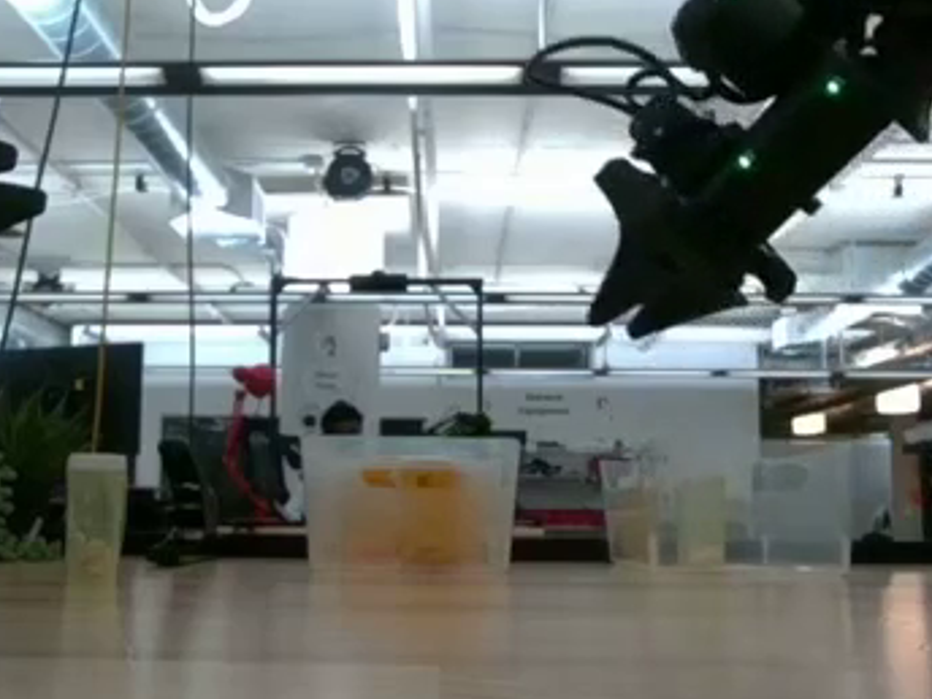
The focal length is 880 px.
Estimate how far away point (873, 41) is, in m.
0.533
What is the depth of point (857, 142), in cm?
49.2
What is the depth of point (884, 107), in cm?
47.5
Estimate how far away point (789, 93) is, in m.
0.499
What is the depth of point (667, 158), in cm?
55.4
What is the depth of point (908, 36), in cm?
47.1
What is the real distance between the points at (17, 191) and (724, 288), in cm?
41.8
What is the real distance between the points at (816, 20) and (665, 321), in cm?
19.7
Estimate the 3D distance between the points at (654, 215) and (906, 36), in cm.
16.3
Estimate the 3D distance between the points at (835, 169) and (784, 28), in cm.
8.4
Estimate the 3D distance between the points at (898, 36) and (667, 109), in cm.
12.5
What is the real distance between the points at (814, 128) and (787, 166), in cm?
2.4
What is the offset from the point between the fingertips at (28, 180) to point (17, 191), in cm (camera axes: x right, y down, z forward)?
-1.3, 0.1, 1.7
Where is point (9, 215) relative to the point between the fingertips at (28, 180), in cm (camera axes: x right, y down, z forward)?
-1.5, 1.3, 1.3
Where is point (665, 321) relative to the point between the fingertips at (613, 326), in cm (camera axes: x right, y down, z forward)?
3.5, -0.3, -0.2
